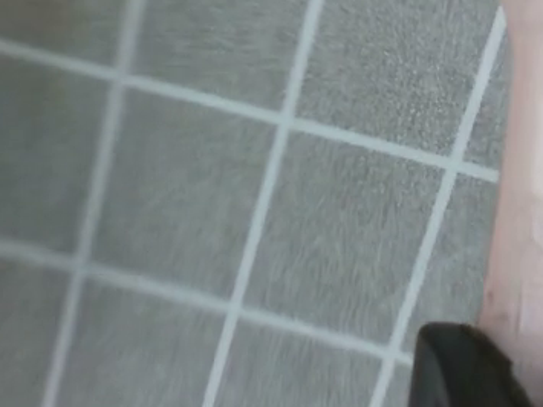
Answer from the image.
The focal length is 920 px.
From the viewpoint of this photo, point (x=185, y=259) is 10.2 inches away.
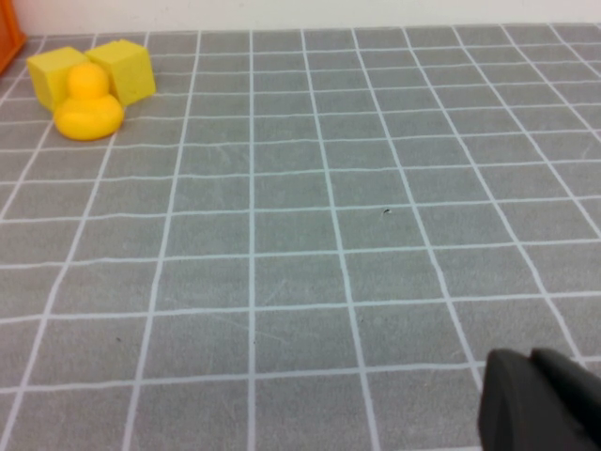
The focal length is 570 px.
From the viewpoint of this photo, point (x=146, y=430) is 9.4 inches away.
